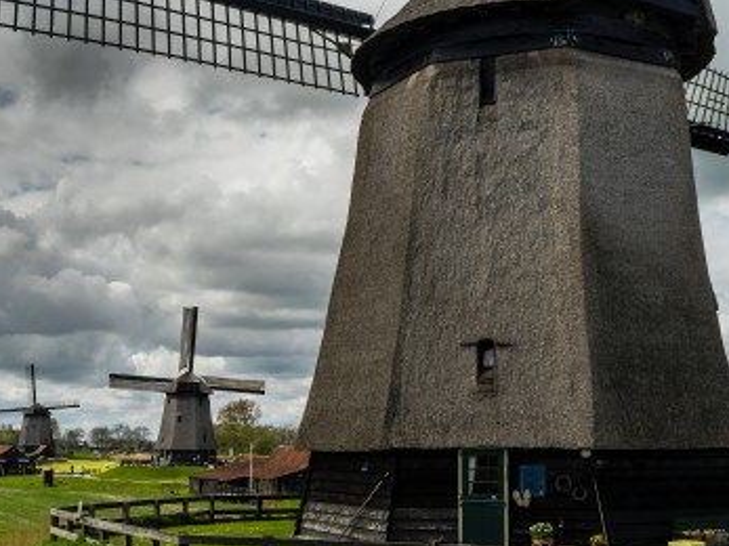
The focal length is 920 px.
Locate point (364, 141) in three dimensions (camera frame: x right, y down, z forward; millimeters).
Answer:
(-28, -3013, 22058)

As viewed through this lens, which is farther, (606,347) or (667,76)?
(667,76)

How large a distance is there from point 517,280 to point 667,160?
444cm

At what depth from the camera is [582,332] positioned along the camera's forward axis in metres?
17.3

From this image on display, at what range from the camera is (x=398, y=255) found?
19.4m

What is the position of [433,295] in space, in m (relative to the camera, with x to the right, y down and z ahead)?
(1.40, 0.49, 18.89)

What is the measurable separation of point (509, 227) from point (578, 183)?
1559 mm

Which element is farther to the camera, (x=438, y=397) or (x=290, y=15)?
(x=290, y=15)

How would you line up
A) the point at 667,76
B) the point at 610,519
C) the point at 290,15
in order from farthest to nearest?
the point at 290,15 > the point at 667,76 > the point at 610,519

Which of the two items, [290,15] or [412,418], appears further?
[290,15]

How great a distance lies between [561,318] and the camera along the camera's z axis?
17.6 metres

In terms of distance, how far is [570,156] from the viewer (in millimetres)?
18797

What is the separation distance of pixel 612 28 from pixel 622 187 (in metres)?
3.37

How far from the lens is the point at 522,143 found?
19.3 m

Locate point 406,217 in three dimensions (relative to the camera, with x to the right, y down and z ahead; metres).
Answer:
(0.86, -1.13, 19.69)

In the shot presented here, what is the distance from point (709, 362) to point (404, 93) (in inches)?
340

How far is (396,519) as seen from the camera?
58.0 ft

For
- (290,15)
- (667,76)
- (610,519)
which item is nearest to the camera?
(610,519)

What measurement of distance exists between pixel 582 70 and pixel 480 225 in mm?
3695

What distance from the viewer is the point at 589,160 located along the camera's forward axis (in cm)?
1885

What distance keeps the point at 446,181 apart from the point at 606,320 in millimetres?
4468

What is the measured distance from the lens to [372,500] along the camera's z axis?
60.1 feet

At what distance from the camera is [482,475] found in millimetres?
17411
